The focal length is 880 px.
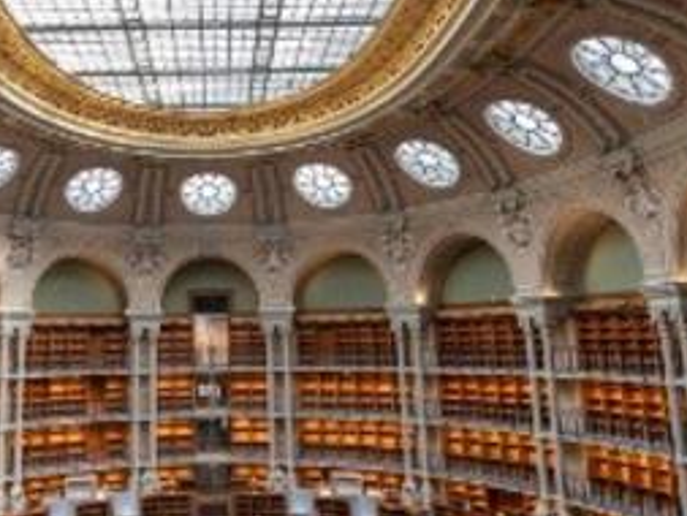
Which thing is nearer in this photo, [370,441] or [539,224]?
[539,224]

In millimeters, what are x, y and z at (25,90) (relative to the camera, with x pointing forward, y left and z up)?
(18436, 7058, 3702)

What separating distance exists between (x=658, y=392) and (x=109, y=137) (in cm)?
1417

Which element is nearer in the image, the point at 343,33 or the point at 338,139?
the point at 343,33

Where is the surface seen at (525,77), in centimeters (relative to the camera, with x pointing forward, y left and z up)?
(1834, -359, 371)

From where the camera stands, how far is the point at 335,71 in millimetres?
20988

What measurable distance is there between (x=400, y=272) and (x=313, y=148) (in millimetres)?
5062

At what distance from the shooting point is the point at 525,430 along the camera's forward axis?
24118 millimetres

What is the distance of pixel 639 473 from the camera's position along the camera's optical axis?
22.0 meters

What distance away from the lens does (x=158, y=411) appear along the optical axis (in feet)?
90.8

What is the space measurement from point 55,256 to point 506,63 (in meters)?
14.6

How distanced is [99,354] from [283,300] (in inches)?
241

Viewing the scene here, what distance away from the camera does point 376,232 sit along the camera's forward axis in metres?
26.7

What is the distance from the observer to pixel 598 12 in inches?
597

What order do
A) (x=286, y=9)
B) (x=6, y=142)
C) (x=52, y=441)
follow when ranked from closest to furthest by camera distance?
1. (x=286, y=9)
2. (x=6, y=142)
3. (x=52, y=441)

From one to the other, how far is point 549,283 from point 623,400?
3155 mm

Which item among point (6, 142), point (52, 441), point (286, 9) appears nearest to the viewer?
point (286, 9)

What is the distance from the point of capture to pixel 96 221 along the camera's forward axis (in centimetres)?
2620

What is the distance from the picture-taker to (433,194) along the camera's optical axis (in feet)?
82.8

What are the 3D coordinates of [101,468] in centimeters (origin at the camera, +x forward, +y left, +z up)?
(2654, 744, -640)

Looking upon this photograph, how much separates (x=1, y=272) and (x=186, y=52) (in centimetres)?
929

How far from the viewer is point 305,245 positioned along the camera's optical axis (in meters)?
27.6
